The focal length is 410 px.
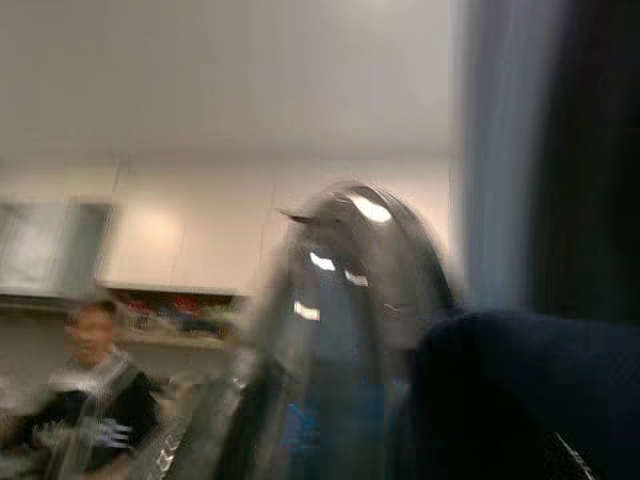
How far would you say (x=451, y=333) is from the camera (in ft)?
0.27

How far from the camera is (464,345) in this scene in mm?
79

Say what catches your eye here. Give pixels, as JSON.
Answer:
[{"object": "person", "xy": [91, 401]}]

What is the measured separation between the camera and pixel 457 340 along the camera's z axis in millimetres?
80
